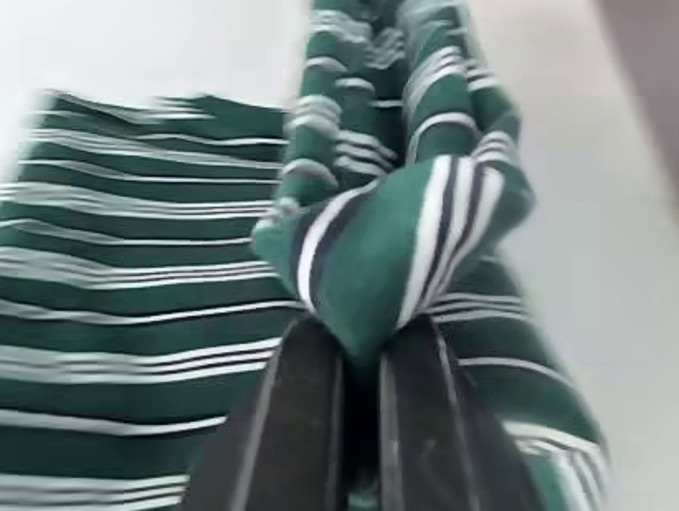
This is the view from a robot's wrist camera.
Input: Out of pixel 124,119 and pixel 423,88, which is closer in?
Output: pixel 423,88
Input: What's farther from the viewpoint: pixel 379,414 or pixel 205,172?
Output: pixel 205,172
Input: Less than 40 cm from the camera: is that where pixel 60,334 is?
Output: Yep
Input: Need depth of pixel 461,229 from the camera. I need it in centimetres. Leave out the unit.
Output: 7.0
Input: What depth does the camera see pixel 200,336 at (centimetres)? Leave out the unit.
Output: 16.8
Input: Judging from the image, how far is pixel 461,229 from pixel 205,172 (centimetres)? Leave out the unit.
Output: 18.6
